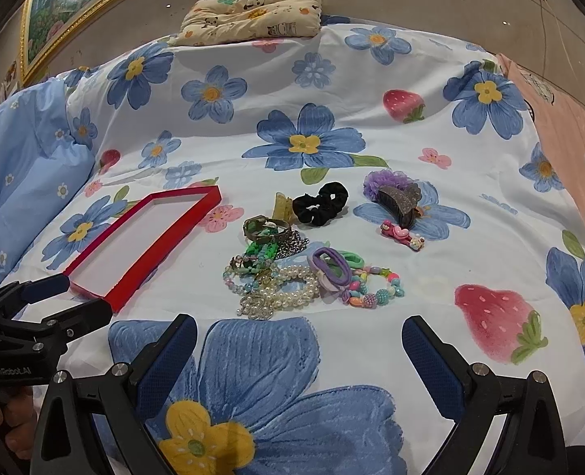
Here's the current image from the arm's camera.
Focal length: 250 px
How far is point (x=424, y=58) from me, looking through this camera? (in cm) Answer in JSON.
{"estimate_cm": 47}
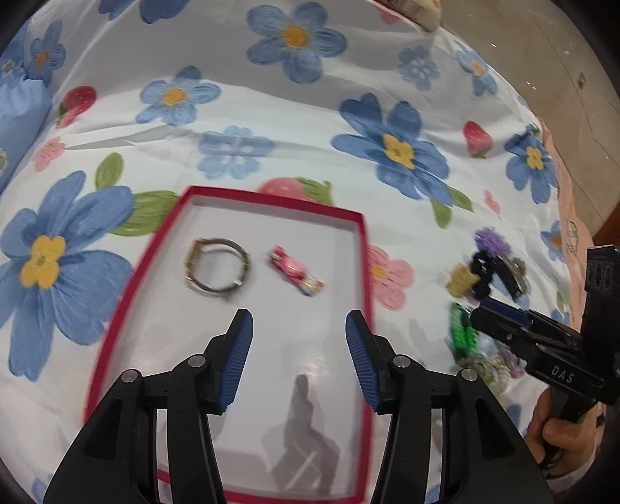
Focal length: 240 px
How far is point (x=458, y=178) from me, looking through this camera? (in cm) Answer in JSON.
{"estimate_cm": 44}
